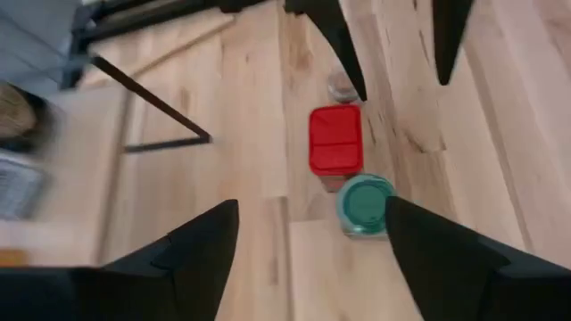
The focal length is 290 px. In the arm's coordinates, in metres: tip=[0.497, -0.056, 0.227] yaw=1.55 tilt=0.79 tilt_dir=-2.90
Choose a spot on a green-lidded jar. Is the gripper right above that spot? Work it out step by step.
Green-lidded jar: pixel (366, 191)
Going straight down, the gripper lands at: (351, 260)
Gap right in the image ≈ 0.021 m
Gap up in the image ≈ 0.039 m
Image right, in the arm's axes = (cos(yaw), sin(yaw)) = (cos(1.55), sin(1.55)) = (0.021, 1.000)
Image up, in the arm's axes = (-sin(yaw), cos(yaw)) = (-1.000, 0.021)
Move = gap right × image right + gap up × image up = 0.021 × (0.021, 1.000) + 0.039 × (-1.000, 0.021) = (-0.039, 0.022) m
Goal = tip + move = (0.497, -0.056) + (-0.039, 0.022) = (0.458, -0.034) m
Distance to move = √((-0.039)² + 0.022²) = 0.045 m
Lined up (within 0.02 m)? 0.045 ≥ 0.02, so no
